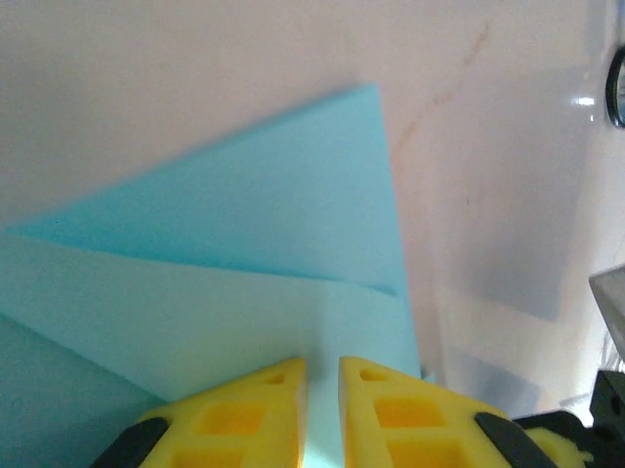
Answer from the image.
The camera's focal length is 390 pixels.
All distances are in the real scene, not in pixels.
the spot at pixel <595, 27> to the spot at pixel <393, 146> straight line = 0.150 m
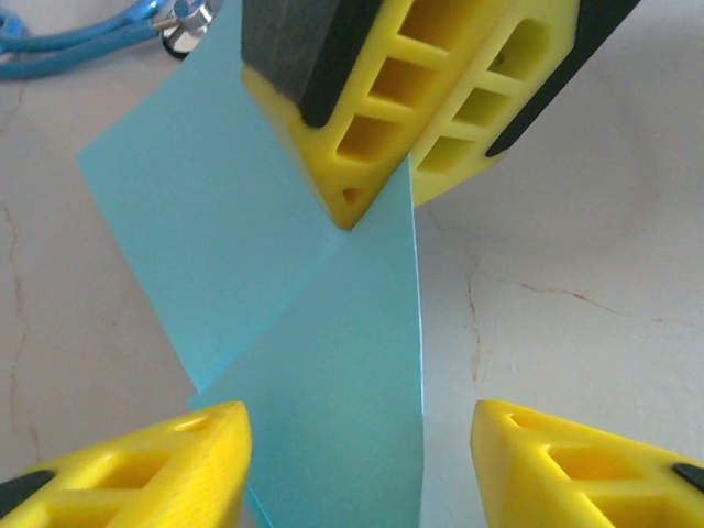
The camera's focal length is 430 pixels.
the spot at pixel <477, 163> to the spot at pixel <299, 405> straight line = 0.086 m
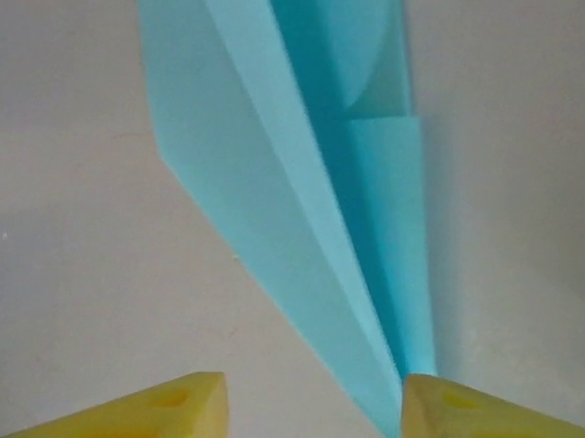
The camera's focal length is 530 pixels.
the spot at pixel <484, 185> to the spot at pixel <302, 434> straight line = 0.103 m
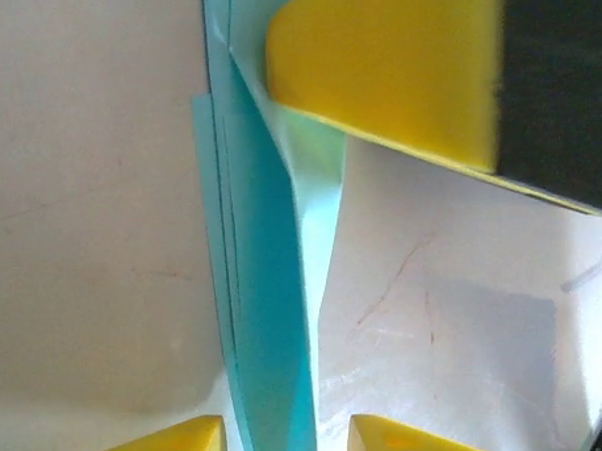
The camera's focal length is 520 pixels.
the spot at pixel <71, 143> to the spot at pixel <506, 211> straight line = 0.174 m
